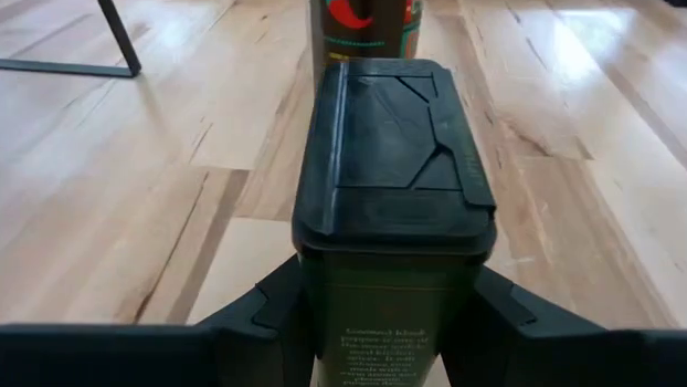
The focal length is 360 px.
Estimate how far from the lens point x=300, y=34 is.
29.4 cm

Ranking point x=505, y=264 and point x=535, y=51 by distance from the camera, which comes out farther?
point x=535, y=51

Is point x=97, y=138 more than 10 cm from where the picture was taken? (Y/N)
Y

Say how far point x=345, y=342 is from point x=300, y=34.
27.6 cm

